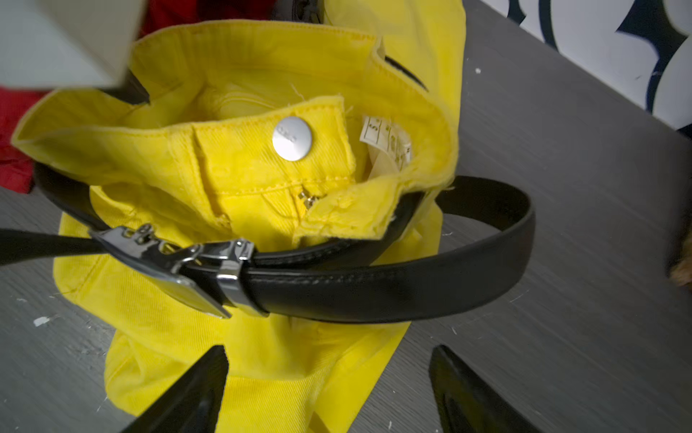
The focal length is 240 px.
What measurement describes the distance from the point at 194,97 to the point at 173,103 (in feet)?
0.05

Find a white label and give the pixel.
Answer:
(385, 144)

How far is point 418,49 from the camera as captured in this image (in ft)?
0.88

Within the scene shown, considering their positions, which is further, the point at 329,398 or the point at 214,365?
the point at 329,398

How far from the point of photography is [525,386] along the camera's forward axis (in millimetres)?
224

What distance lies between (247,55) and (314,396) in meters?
0.25

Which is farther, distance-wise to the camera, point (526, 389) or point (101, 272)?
point (526, 389)

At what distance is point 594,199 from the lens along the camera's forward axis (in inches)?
11.05

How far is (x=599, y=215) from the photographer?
276mm

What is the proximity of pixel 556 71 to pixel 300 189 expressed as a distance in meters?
0.42

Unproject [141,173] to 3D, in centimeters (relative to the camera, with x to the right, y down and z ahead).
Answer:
(-10.0, -2.2, 12.5)

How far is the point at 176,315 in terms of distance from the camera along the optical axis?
16.8cm

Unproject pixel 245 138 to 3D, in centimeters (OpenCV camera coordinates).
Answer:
(-4.2, -3.6, 11.6)

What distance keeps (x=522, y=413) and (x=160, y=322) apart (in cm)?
31.1

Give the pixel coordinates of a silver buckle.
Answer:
(176, 270)

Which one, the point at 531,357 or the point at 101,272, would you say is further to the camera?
the point at 531,357

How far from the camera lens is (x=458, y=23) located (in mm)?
291

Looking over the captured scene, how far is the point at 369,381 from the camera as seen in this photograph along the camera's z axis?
213 mm

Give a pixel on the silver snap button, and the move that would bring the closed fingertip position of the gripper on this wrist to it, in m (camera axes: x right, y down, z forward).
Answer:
(292,139), offset (-0.021, -0.085, 0.019)

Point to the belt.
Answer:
(374, 292)

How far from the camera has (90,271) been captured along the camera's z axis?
167 mm
